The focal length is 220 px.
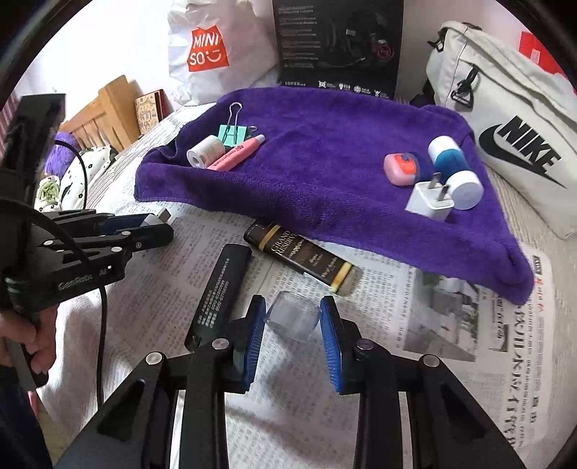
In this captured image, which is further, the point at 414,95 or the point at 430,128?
the point at 414,95

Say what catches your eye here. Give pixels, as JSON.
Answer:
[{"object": "clear cap", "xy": [292, 315]}]

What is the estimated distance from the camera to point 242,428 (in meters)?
0.089

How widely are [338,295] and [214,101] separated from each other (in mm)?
422

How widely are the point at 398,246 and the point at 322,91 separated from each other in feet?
0.783

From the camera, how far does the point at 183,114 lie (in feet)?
1.132

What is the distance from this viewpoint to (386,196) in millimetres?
173

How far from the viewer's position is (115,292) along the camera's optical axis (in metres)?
0.143

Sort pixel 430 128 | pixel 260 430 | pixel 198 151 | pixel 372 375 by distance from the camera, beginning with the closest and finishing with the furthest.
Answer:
pixel 372 375
pixel 260 430
pixel 198 151
pixel 430 128

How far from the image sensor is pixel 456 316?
0.117 metres

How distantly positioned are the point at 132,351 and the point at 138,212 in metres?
0.150

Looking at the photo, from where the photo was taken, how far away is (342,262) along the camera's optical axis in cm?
13.7

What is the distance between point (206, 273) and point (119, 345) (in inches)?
3.66

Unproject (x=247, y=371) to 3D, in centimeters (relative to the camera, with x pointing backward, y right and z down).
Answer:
(-6.9, -1.6, 4.5)

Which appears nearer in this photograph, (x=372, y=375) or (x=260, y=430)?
(x=372, y=375)

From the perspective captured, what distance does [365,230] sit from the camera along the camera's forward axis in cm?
13.8

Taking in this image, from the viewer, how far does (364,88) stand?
0.967 ft

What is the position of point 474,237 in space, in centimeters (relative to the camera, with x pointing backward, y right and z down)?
(-10.6, 11.5, -0.5)
